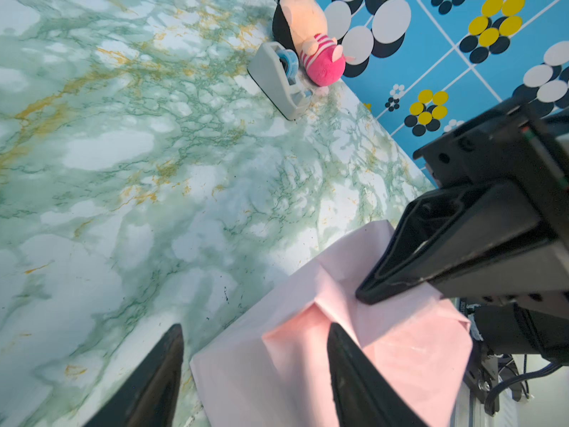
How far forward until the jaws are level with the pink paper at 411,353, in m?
0.007m
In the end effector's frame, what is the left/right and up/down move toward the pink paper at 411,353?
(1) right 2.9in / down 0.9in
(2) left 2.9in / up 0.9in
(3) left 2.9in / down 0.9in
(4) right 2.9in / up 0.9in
1
